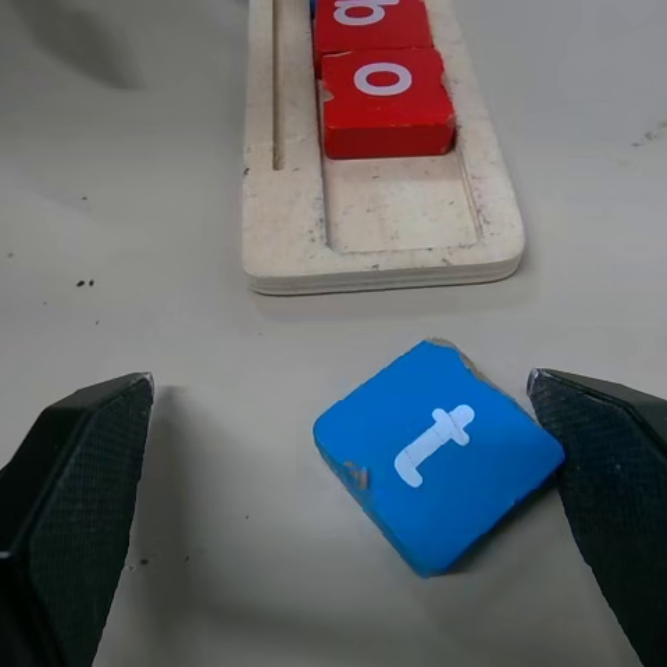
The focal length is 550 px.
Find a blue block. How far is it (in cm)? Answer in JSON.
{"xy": [437, 452], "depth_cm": 9.0}
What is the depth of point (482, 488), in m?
0.09
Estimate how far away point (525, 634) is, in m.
0.09
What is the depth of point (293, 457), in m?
0.10
